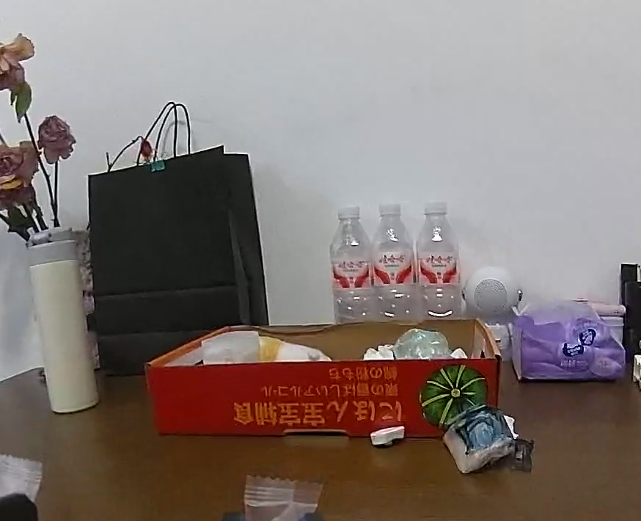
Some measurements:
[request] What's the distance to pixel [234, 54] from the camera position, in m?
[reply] Estimated at 0.865m.
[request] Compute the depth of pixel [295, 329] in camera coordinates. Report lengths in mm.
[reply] 696mm.
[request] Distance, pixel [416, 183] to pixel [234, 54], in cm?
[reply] I'd say 36.5cm.
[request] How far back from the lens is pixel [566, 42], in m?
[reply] It's roughly 0.759m from the lens.
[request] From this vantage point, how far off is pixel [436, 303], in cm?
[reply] It's 76.7cm away.
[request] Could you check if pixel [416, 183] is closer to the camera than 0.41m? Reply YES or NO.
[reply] NO
